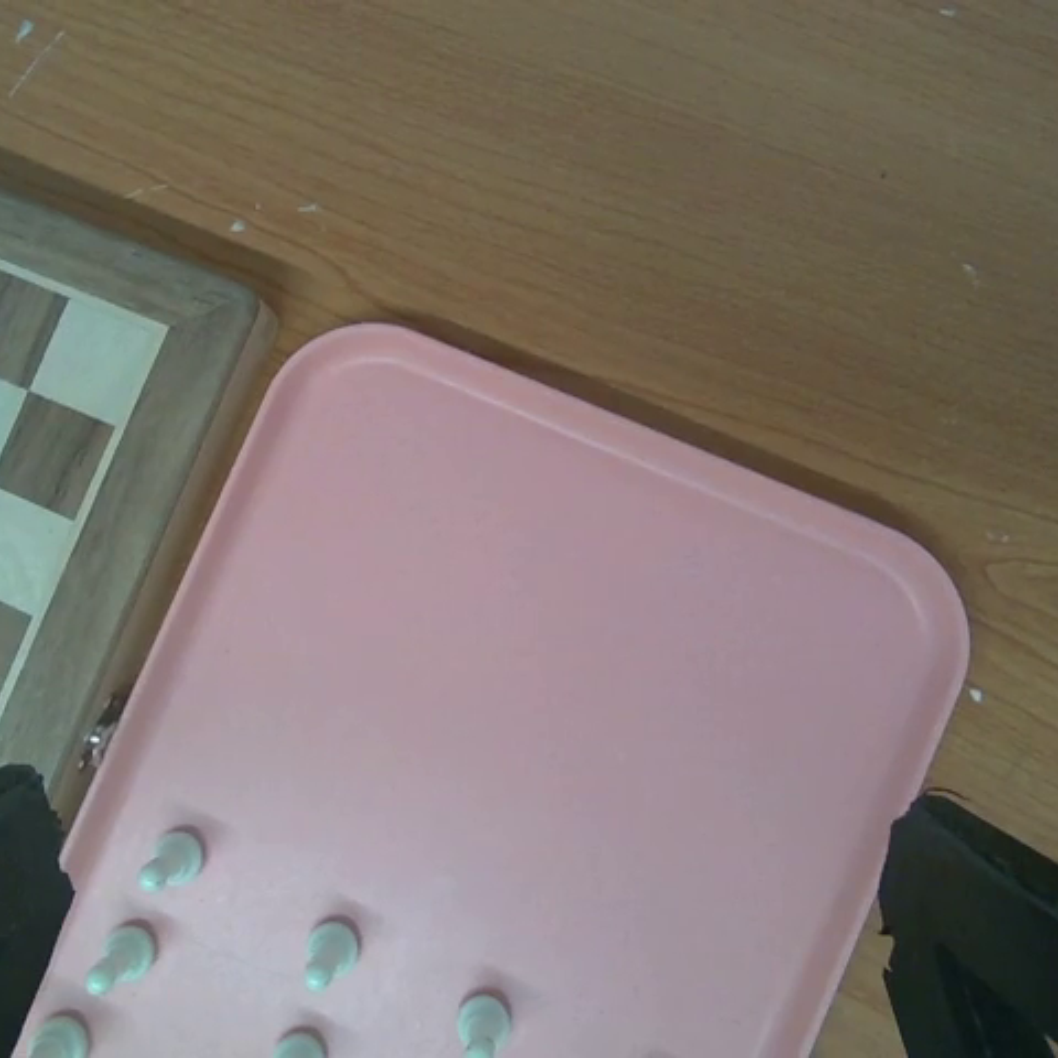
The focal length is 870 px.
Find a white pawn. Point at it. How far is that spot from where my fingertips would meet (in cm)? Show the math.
Where the fingertips would meet: pixel (477, 833), depth ~ 9.5 cm
White pawn: pixel (131, 948), depth ~ 26.4 cm
Ahead = object depth - fingertip depth = 26.4 - 9.5 = 16.9 cm
Right of the fingertips ~ -10.5 cm
Down from the fingertips ~ 9.6 cm
Distance = sqrt(ahead**2 + right**2 + down**2) = sqrt(16.9**2 + (-10.5)**2 + 9.6**2) = 22.1 cm
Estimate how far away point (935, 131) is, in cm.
26.9
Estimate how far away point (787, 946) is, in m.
0.25
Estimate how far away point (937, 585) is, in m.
0.25
